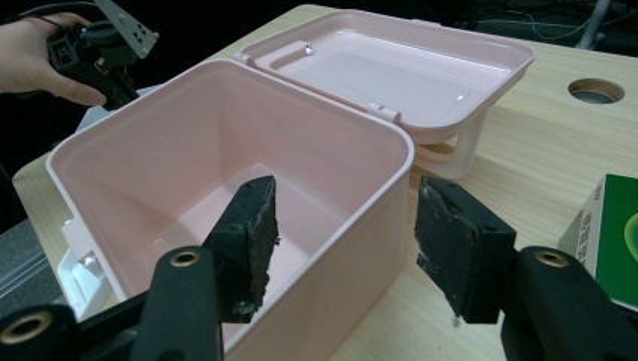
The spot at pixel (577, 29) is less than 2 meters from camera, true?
yes
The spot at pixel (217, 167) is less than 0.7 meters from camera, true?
yes
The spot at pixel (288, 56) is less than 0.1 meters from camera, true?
no
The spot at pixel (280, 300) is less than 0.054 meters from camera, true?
no
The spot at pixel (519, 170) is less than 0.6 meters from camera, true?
yes
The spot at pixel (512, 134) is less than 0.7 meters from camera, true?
yes
